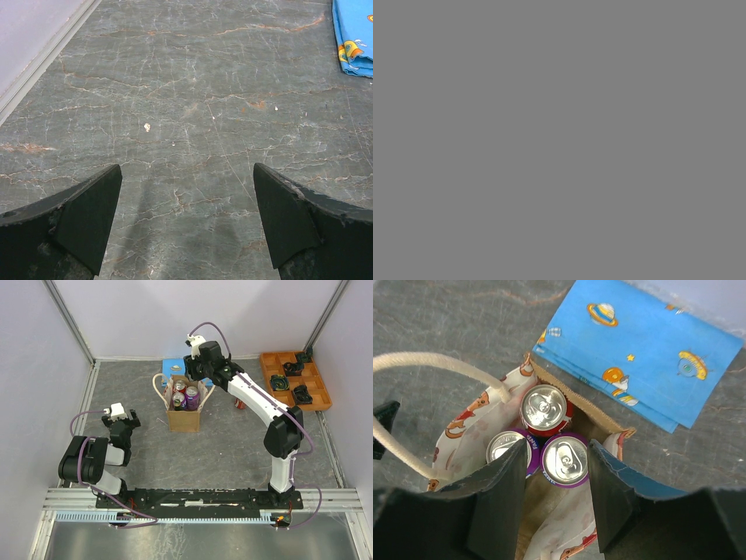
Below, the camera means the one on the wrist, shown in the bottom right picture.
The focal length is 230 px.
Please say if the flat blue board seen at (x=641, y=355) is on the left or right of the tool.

Right, I think.

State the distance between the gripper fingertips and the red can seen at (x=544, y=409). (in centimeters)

About 11.7 cm from the red can seen at (x=544, y=409).

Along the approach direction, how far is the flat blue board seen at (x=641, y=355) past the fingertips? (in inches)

I'd say 9.0 in.

